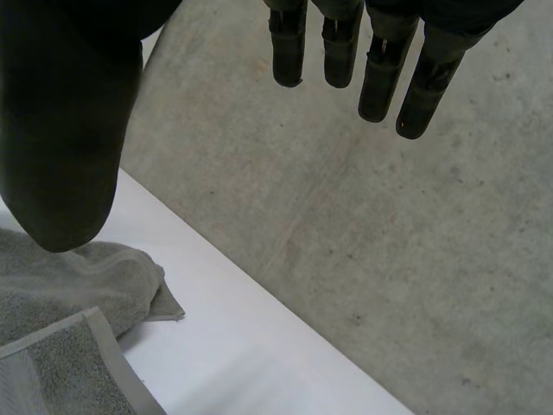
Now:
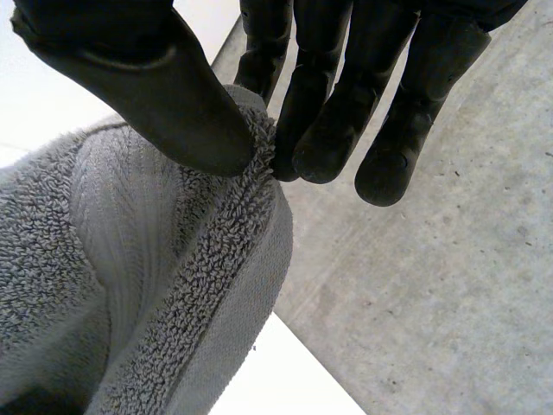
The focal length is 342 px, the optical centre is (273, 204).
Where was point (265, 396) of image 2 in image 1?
[245, 341]
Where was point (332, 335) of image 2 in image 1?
[300, 284]
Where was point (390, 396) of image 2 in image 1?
[356, 329]
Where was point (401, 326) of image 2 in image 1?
[360, 267]
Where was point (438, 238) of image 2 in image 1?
[386, 184]
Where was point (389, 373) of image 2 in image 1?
[353, 310]
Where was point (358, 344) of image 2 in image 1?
[324, 289]
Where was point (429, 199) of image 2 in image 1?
[376, 150]
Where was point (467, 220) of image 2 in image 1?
[409, 166]
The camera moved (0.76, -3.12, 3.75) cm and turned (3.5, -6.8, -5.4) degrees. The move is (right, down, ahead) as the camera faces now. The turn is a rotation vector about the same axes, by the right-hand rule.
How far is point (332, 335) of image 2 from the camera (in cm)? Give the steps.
In image 1: (300, 284)
Lens distortion: small
Without the rotation = (300, 284) rotated by (-3.5, 6.8, 5.4) degrees = (333, 312)
Shift in y = 312 - 335 = -23 px
Pixels from centre = 312 - 204 = 108 px
Depth = (focal length × move down - pixels from centre × move ahead) / shift = (342 × (-3.12) - 108 × 3.75) / (-23) = (-1067.04 - 405) / (-23) = -1472.04 / (-23) = 64.0 cm
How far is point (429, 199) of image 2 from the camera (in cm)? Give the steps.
In image 1: (376, 150)
Lens distortion: small
Without the rotation = (376, 150) rotated by (-3.5, 6.8, 5.4) degrees = (425, 182)
Shift in y = 182 - 199 = -17 px
Pixels from centre = 182 - 204 = -22 px
Depth = (focal length × move down - pixels from centre × move ahead) / shift = (342 × (-3.12) - (-22) × 3.75) / (-17) = (-1067.04 - (-82.5)) / (-17) = -984.54 / (-17) = 57.9 cm
